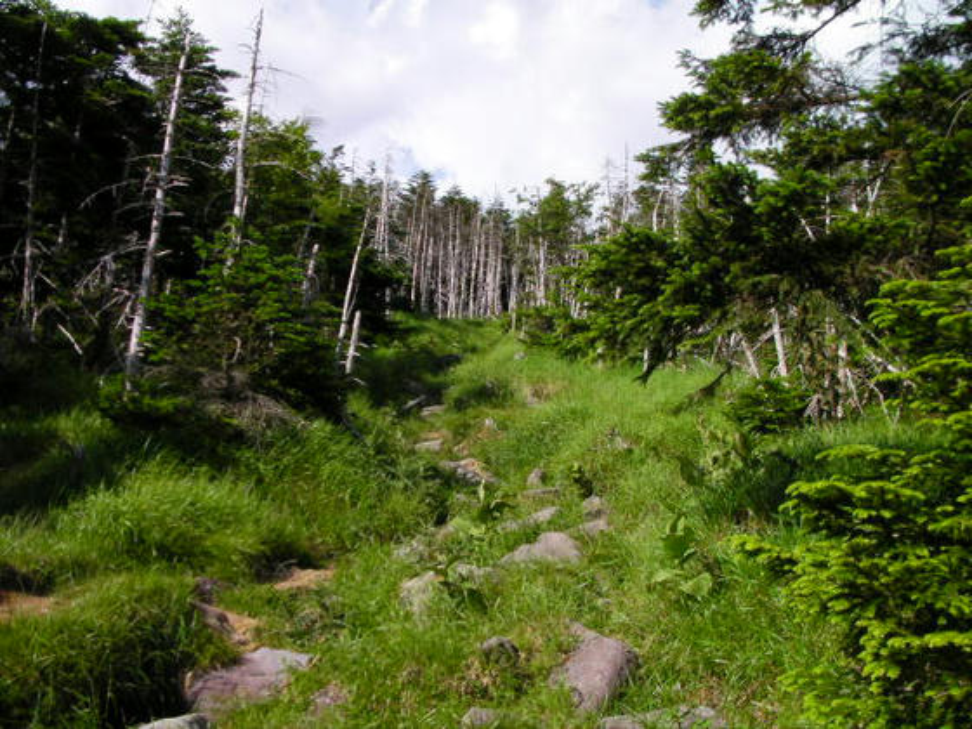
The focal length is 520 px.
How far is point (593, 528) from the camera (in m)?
5.590
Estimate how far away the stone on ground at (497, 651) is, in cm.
342.6
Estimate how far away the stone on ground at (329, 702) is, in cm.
340.2
